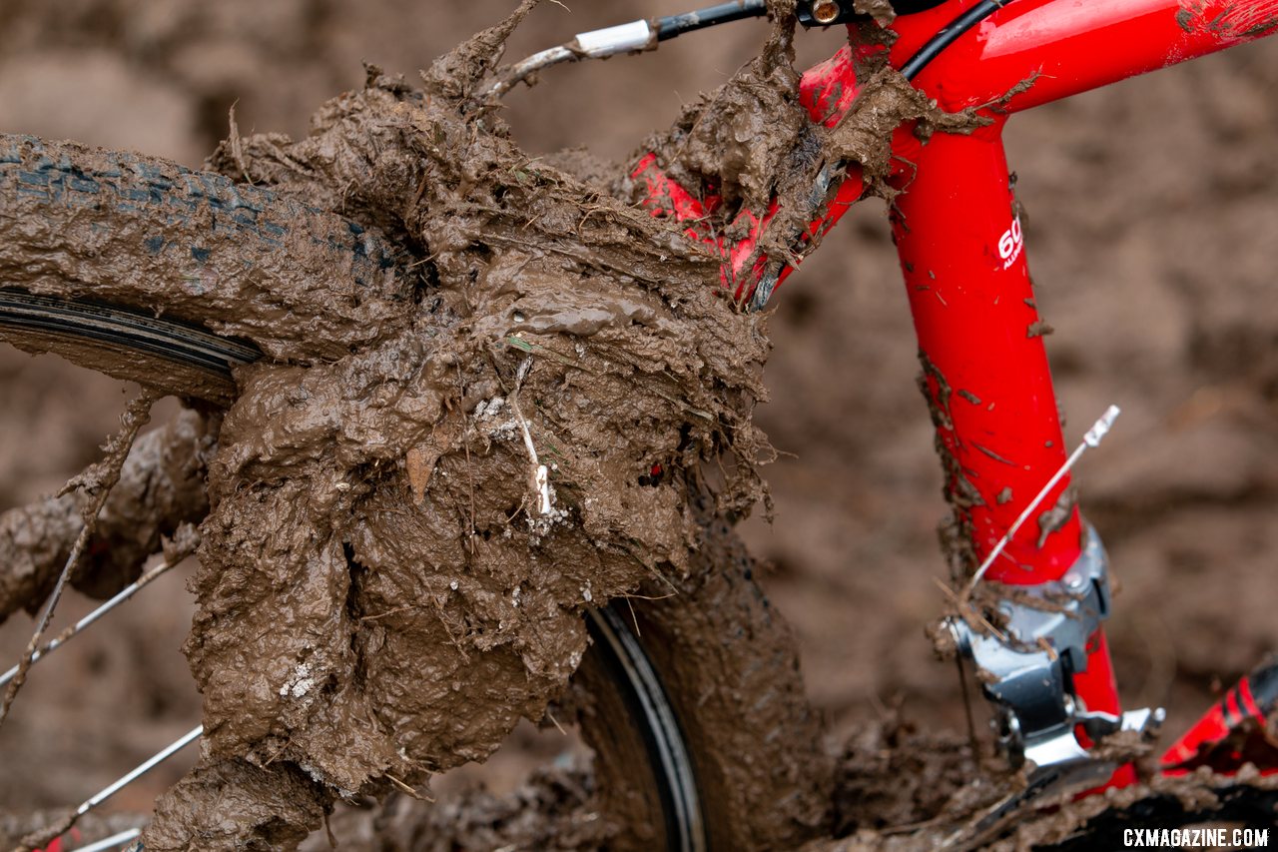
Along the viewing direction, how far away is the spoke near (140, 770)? 17.4 in
